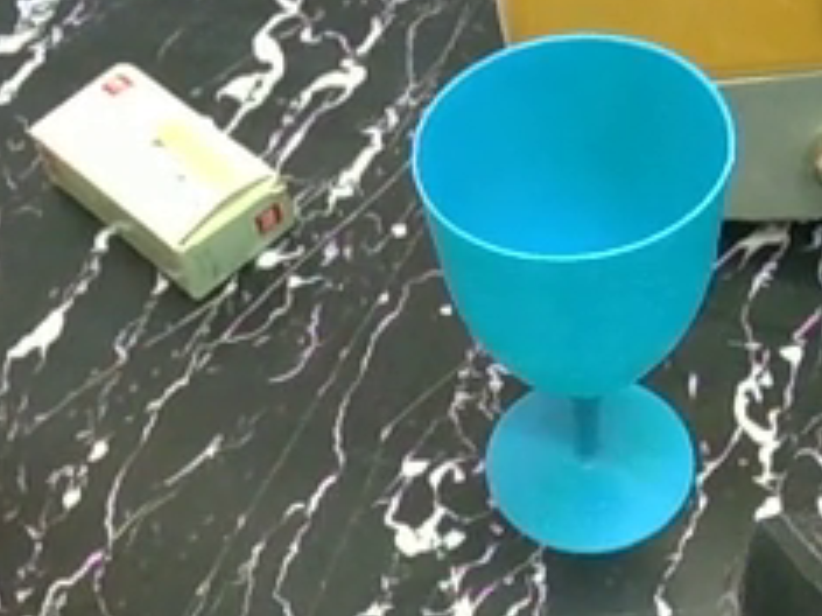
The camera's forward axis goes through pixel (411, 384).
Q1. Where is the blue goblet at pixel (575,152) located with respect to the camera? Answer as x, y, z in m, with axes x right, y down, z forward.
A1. (0.048, -0.069, 0.409)

